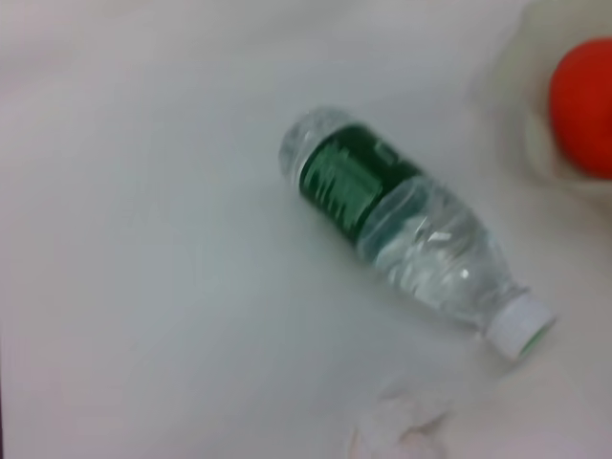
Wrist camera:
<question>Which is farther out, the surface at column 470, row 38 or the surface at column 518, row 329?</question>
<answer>The surface at column 470, row 38 is further.</answer>
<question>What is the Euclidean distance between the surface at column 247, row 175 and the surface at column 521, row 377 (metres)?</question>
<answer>Around 0.216 m, point to point.</answer>
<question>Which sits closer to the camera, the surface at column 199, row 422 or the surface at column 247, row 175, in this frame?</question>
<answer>The surface at column 199, row 422 is closer.</answer>
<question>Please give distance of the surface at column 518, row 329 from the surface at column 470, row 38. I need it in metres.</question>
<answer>Around 0.269 m, point to point.</answer>
